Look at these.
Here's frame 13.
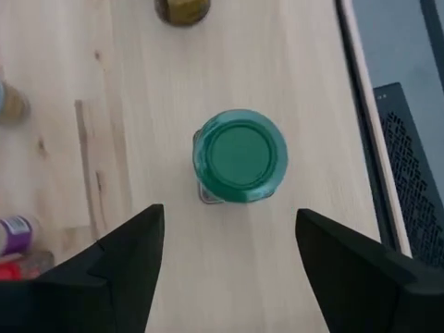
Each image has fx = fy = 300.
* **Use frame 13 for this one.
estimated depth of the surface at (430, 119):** 134 cm
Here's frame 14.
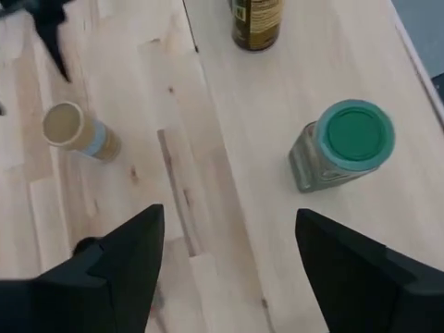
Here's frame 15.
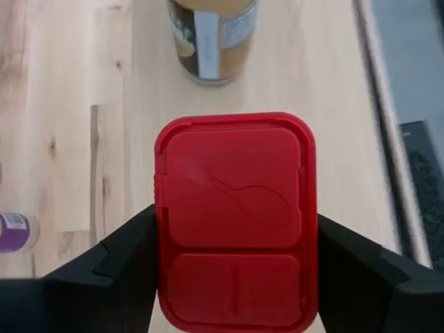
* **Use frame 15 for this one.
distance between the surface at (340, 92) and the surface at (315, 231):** 19 cm
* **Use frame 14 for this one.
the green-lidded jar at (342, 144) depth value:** 18 cm
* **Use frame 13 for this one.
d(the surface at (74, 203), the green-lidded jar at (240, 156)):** 31 cm
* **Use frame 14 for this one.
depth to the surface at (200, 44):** 32 cm
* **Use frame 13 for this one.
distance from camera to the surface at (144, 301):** 8 cm
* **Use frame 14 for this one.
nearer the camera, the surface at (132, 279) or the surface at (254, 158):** the surface at (132, 279)
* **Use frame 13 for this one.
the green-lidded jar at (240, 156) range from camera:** 14 cm
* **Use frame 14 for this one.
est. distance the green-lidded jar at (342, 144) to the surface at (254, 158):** 12 cm
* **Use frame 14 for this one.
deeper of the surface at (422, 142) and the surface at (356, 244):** the surface at (422, 142)
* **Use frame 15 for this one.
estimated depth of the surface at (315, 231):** 9 cm
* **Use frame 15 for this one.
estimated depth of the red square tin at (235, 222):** 9 cm
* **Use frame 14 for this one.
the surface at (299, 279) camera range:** 27 cm
